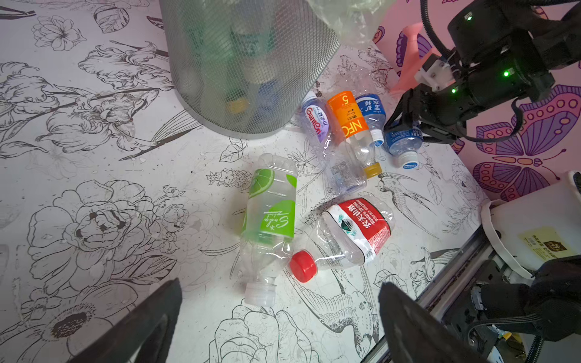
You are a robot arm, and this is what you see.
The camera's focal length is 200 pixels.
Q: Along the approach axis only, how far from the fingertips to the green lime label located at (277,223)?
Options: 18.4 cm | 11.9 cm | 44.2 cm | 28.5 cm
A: 11.9 cm
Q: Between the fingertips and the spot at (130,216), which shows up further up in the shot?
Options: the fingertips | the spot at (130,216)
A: the spot at (130,216)
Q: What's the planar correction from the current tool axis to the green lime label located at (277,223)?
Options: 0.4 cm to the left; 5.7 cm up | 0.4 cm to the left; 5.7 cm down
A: 0.4 cm to the left; 5.7 cm down
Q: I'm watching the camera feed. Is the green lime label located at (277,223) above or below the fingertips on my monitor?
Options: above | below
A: above
